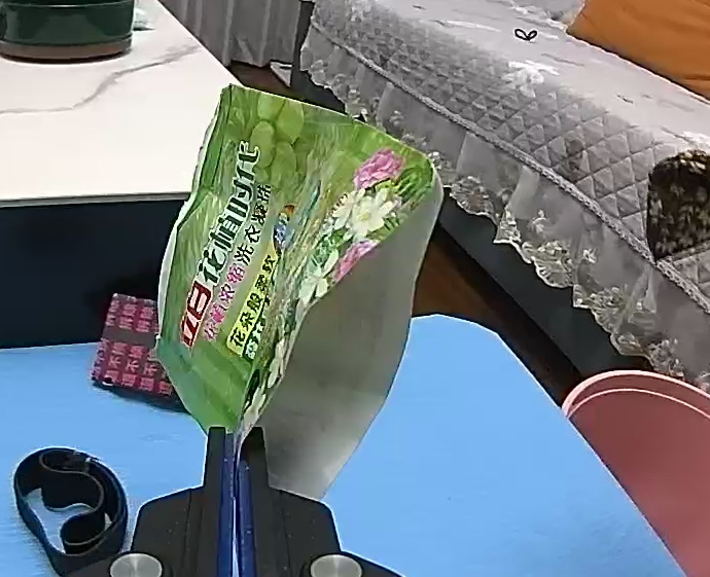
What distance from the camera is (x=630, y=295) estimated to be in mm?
785

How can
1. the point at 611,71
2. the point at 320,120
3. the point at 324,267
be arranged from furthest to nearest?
1. the point at 611,71
2. the point at 320,120
3. the point at 324,267

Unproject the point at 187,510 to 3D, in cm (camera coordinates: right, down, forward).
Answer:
(-2.5, 3.5, 9.3)

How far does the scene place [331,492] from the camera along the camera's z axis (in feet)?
1.028

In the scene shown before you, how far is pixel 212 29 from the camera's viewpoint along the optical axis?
2.075 m

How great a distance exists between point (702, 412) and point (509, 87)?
24.89 inches

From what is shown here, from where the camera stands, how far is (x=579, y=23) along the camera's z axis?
1.431 metres

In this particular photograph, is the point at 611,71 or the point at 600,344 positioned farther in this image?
the point at 611,71

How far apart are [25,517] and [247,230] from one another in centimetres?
19.2

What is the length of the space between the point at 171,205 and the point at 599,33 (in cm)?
138.8

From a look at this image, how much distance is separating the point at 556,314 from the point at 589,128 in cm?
27.9

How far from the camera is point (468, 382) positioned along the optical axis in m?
0.413

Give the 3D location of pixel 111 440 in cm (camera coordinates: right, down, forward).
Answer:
(-12.5, 8.0, 30.6)

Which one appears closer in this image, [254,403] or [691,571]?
[254,403]

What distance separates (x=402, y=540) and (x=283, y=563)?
0.231 metres

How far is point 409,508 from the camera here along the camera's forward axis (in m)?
0.315

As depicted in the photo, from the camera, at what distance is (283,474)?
0.122 metres

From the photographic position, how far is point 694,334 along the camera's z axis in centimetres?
69.9

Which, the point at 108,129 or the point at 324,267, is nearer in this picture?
the point at 324,267

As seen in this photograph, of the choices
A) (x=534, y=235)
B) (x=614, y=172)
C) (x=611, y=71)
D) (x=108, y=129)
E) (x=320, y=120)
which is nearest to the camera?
(x=320, y=120)

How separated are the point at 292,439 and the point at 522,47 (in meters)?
1.117

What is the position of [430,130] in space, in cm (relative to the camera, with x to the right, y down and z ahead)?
(15.0, -29.9, 118.1)

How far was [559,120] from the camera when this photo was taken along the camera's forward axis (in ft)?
2.900
